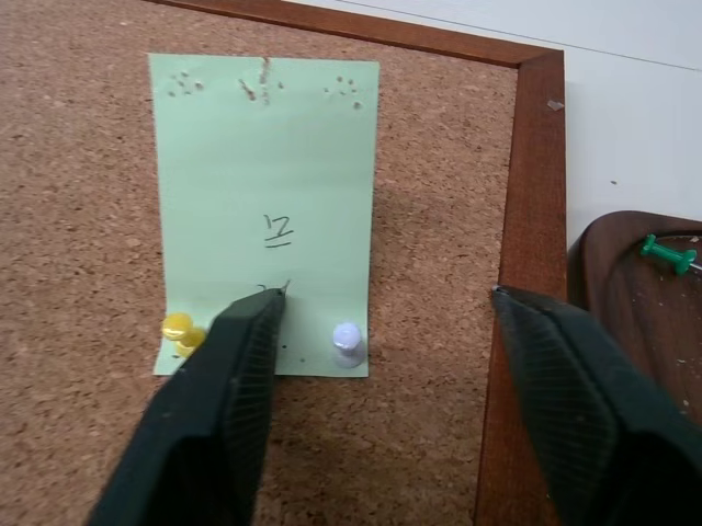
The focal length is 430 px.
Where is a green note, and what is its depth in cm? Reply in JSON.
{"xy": [267, 207], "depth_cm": 10.3}
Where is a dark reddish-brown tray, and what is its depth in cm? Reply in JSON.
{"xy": [635, 318], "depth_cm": 11.8}
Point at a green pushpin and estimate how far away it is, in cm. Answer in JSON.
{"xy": [668, 252], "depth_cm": 12.6}
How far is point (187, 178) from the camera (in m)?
0.101
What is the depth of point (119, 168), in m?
0.138
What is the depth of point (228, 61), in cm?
9.5
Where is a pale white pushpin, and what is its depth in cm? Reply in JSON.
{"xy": [347, 338], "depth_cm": 9.7}
